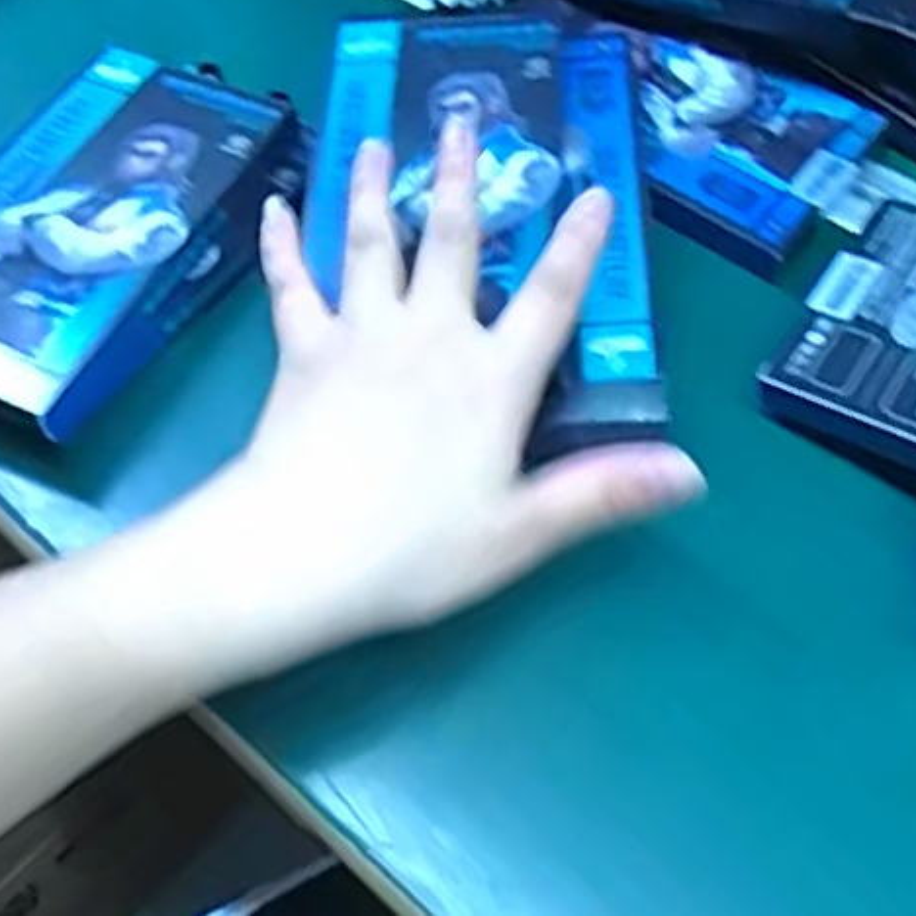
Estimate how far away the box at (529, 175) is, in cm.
41.4
